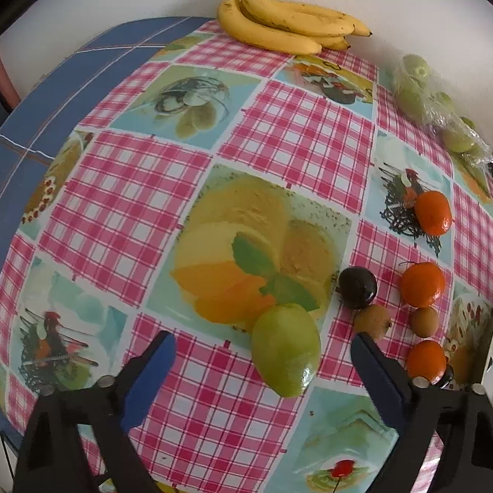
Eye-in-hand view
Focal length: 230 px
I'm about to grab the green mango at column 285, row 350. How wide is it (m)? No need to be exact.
0.04 m
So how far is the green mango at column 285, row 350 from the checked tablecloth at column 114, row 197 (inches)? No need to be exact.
6 in
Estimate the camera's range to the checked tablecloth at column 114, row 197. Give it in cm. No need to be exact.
15 cm
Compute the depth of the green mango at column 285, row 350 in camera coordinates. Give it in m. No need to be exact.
0.11 m
